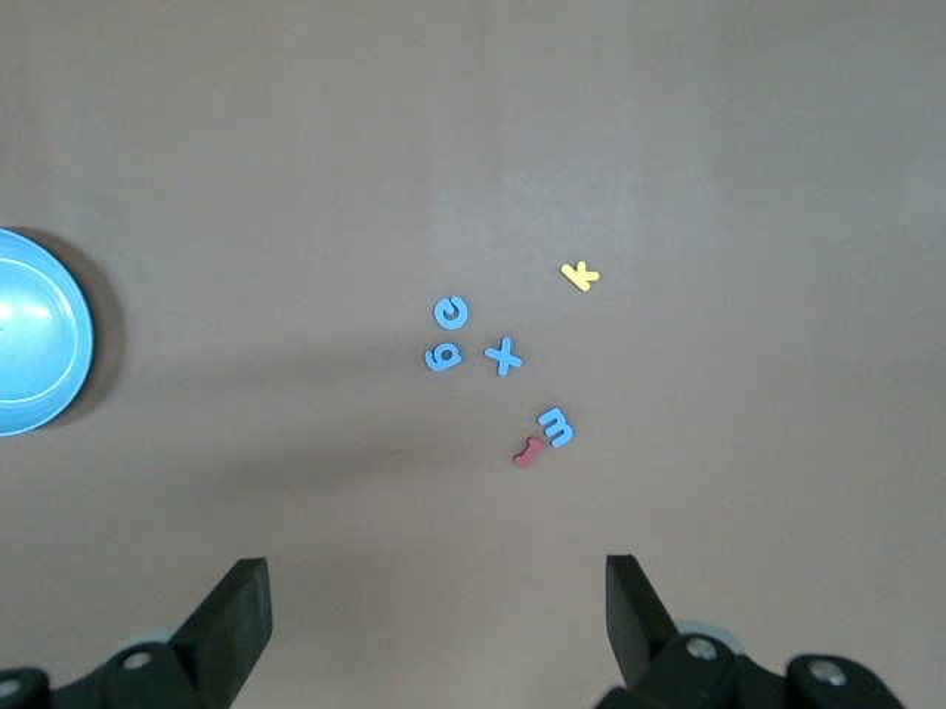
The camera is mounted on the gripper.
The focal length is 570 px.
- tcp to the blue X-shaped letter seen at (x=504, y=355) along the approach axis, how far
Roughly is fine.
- Roughly 41 cm ahead of the tips.
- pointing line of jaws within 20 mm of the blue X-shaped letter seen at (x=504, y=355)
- No
